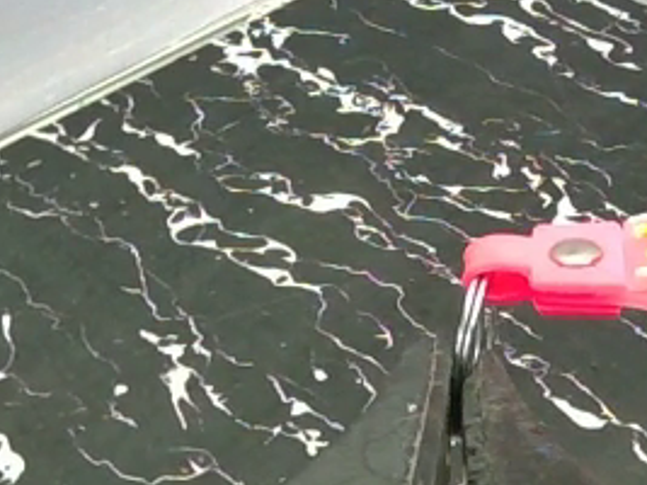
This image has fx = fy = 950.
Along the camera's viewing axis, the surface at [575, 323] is 18 in out.
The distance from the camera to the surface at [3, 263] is 20 in.
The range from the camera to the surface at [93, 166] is 22 in.
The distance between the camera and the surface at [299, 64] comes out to 25 in.
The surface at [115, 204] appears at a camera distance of 22 in.
